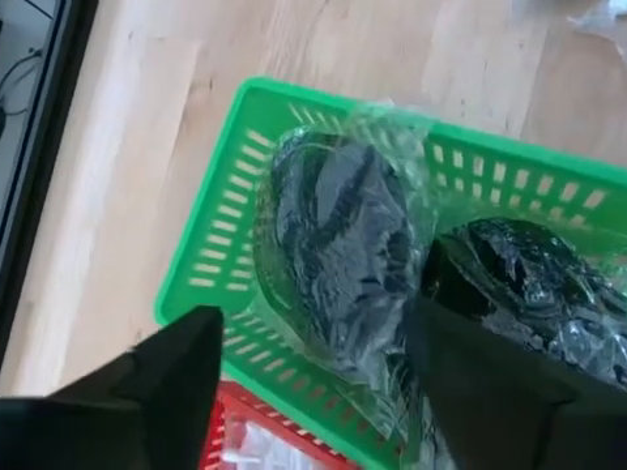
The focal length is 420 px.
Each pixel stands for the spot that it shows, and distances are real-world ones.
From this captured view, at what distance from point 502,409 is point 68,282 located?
0.288 metres

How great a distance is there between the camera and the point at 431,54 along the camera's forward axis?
0.206 metres

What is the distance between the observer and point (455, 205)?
0.170 m

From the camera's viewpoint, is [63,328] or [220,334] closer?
[220,334]

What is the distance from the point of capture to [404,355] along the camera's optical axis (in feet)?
0.427

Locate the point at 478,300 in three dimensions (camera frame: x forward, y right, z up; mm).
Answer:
(133, 50, -20)

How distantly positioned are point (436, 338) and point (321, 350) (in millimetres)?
52

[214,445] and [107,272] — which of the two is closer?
[214,445]

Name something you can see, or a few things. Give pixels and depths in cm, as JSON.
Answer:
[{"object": "green tray", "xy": [234, 235], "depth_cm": 19.6}]

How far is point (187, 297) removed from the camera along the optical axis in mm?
182

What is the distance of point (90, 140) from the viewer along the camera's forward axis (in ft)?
0.949

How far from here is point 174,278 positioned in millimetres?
176

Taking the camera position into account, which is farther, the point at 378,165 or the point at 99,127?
the point at 99,127

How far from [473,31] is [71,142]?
0.888 feet

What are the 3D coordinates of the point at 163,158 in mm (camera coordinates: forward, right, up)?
(261, -95, 48)

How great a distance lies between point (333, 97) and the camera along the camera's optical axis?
159mm

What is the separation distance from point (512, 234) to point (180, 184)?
0.185 meters

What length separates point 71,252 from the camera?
28.1 centimetres
